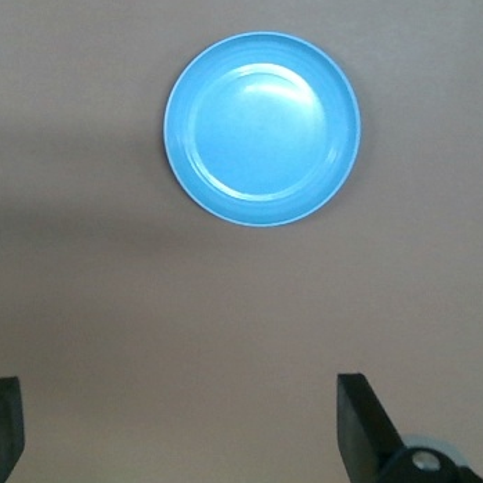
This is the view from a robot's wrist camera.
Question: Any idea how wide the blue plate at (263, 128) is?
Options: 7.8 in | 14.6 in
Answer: 7.8 in

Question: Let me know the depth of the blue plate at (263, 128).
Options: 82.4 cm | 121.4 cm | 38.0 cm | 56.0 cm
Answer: 56.0 cm

